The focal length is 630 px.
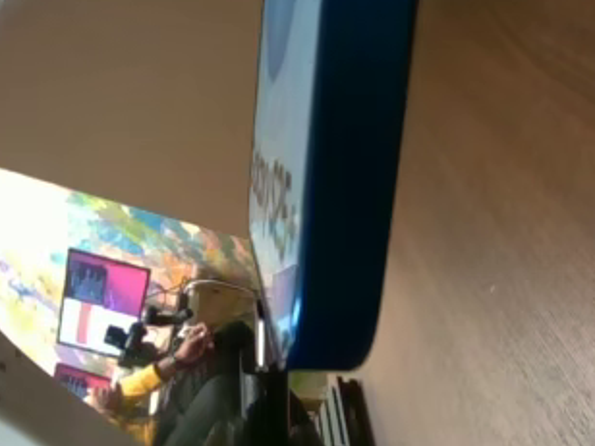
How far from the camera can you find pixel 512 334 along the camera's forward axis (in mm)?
379

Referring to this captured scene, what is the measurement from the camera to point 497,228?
0.43 metres

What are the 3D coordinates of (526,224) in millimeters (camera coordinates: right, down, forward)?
(142, 1, 395)

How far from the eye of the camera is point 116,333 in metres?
2.74

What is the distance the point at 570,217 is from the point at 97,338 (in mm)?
2918

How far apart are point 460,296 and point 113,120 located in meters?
0.54

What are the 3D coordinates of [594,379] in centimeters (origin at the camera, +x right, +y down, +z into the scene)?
(14.3, 7.5, 30.5)

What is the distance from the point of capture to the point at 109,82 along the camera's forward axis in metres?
0.79

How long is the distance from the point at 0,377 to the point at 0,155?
568mm

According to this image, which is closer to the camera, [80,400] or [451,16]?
[80,400]

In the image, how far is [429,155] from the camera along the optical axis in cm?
56.9

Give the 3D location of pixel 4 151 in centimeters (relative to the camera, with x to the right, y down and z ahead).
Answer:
(-38.4, -9.4, 80.8)

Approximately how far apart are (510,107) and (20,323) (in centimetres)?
317.2

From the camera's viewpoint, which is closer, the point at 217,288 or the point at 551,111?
the point at 551,111

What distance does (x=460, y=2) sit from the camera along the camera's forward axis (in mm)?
591

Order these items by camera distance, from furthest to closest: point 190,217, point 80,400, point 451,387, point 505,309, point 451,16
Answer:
point 190,217 > point 451,16 > point 451,387 > point 505,309 > point 80,400

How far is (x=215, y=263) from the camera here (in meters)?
3.16

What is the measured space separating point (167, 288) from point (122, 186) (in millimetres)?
2396

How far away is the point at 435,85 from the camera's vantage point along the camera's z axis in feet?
1.96

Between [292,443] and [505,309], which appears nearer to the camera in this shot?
[292,443]

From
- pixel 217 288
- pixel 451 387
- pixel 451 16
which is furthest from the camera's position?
pixel 217 288

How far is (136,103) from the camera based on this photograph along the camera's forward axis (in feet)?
2.63

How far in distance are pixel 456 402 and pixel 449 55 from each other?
323 mm
